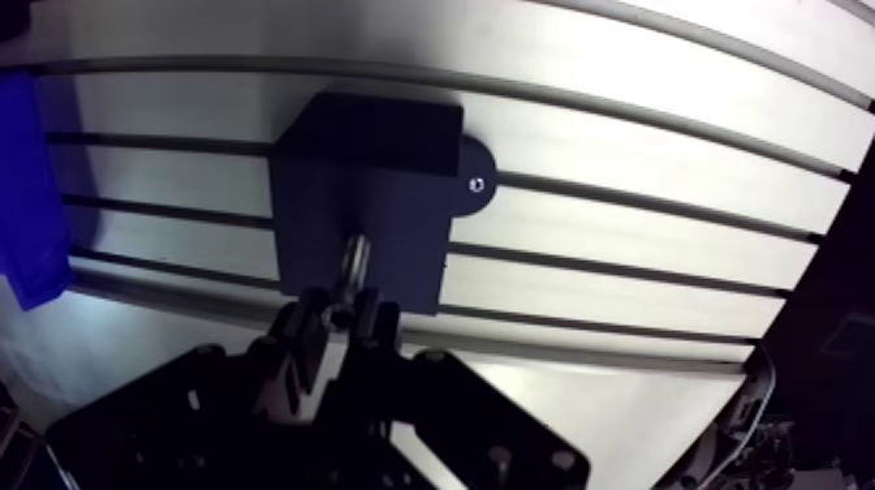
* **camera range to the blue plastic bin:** 26 cm
